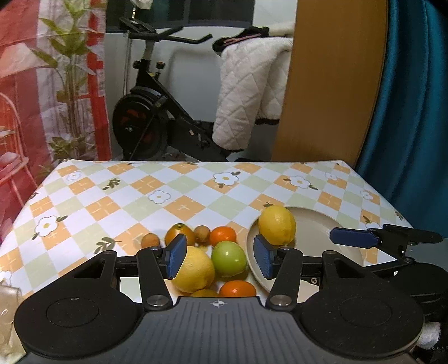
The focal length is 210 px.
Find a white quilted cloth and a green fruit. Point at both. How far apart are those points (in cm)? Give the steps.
White quilted cloth: pixel (255, 66), depth ≈ 68.7 cm
Green fruit: pixel (229, 261), depth ≈ 24.8 cm
Gap in the image plane ≈ 56.8 cm
Depth gap = 68.7 − 24.8 = 43.9 cm
Distance = √(gap in the image plane² + depth gap²) = √(56.8² + 43.9²) = 71.8 cm
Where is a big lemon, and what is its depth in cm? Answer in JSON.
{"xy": [276, 220], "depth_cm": 29.5}
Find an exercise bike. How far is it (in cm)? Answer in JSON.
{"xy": [143, 128], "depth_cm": 118.5}
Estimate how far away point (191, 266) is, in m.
0.219
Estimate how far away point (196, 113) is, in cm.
135.6
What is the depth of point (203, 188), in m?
0.431
